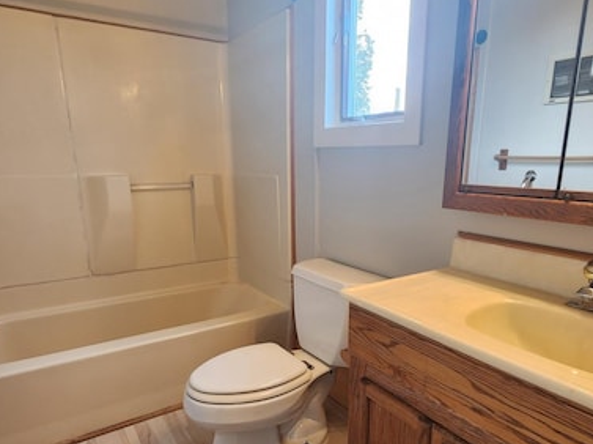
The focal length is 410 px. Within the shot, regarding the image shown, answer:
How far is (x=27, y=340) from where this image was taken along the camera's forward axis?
6.93ft

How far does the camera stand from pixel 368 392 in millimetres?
1041

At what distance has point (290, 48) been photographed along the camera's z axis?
198 centimetres

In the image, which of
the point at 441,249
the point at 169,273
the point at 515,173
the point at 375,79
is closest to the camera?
the point at 515,173

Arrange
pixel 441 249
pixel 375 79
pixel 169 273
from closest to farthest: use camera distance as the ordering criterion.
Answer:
1. pixel 441 249
2. pixel 375 79
3. pixel 169 273

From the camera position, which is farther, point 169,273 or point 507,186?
point 169,273

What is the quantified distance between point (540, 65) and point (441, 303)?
2.24 feet

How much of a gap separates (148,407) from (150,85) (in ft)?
5.54

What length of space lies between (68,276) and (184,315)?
66cm

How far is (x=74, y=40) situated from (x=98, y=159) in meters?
0.57

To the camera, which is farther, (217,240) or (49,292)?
(217,240)

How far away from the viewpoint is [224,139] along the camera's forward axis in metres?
2.63

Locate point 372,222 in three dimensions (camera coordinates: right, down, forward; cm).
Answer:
(30, 1, 162)

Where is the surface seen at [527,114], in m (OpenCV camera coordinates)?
(0.63, -0.28, 1.13)

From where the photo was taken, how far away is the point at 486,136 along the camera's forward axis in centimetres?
120

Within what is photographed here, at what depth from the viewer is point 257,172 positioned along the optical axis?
2.35 metres

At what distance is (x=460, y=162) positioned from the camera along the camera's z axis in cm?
125

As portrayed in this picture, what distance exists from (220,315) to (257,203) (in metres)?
0.75

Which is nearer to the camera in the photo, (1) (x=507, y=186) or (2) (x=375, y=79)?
(1) (x=507, y=186)

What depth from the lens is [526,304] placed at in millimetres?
976

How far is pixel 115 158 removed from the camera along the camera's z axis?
234cm

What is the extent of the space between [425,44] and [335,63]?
0.47 m

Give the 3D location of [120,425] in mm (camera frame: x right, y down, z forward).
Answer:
(-779, 913, 1773)
